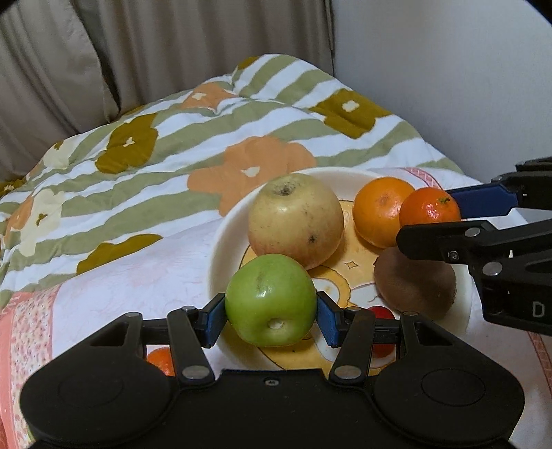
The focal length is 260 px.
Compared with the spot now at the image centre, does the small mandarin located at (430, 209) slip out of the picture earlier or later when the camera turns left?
earlier
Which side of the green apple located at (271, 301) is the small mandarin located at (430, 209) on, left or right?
right
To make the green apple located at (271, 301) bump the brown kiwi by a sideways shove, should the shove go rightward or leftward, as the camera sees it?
rightward
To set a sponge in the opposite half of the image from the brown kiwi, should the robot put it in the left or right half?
left
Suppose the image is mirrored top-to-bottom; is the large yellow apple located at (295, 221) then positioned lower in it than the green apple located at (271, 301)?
yes
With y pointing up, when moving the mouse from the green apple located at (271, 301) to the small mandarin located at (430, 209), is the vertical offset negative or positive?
positive
